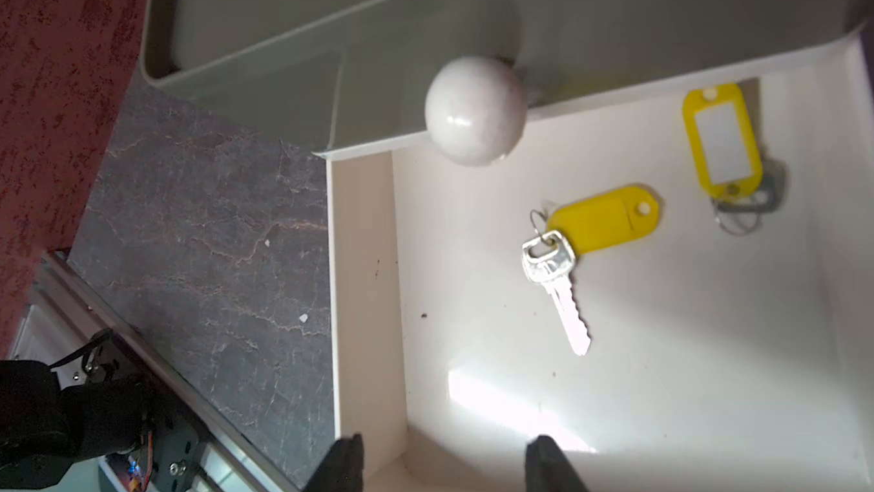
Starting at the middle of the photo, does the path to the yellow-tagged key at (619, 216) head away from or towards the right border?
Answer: towards
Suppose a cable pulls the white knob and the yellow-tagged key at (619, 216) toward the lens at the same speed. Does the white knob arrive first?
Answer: yes
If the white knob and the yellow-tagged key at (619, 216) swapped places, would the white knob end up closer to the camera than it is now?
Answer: no
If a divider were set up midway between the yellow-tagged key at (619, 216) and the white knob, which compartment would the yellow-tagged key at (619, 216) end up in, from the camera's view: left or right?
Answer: right
